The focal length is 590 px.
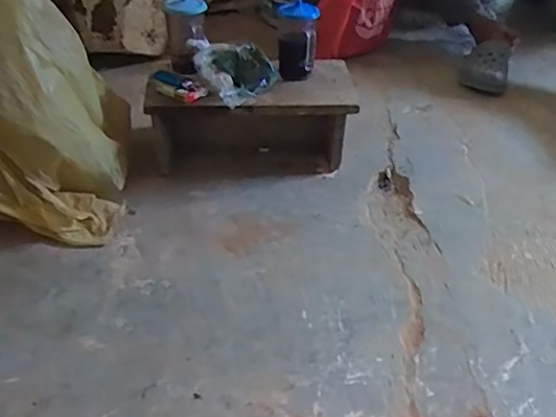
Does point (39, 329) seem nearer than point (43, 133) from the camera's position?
Yes

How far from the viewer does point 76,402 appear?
74.7cm

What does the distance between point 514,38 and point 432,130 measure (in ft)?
1.235

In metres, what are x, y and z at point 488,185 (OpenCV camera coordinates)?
(0.396, -0.043, 1.083)

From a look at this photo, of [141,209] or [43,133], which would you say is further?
[141,209]

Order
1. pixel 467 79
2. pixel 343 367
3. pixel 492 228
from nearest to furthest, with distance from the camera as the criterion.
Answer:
pixel 343 367 → pixel 492 228 → pixel 467 79

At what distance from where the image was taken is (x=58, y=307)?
2.875 feet

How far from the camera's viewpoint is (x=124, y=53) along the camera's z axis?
4.696 feet

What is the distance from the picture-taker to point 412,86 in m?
1.354

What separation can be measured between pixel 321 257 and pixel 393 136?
39.2 cm

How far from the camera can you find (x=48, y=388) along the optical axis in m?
0.766

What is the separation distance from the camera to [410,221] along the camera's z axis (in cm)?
101.4

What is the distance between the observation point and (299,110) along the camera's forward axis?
40.81 inches

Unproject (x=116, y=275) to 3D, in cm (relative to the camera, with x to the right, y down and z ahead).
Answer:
(-24.6, 10.1, 91.2)

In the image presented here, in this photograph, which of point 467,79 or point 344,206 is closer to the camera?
point 344,206

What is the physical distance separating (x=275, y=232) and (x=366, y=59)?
0.686 m

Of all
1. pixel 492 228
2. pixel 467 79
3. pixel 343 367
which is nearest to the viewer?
pixel 343 367

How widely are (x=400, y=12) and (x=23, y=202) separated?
1.082 metres

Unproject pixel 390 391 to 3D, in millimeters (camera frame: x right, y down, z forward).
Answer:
(145, 235, 763)

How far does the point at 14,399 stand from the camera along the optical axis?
75.3cm

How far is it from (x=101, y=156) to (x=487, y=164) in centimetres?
71.7

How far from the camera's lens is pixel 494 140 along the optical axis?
119.5cm

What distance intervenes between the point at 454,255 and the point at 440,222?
0.277 feet
